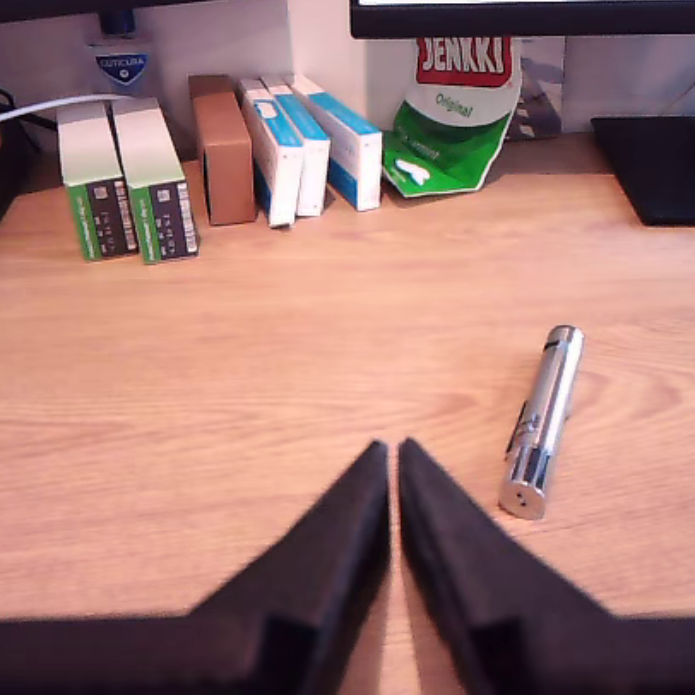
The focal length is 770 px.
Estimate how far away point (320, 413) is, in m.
0.340
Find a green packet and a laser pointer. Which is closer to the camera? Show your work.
Green packet: at (449, 129), depth ~ 58.2 cm
Laser pointer: at (543, 420), depth ~ 31.0 cm
Comparison: 31.0 < 58.2
Closer to the camera: laser pointer
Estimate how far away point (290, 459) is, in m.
0.316
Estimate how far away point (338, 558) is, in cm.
9.0
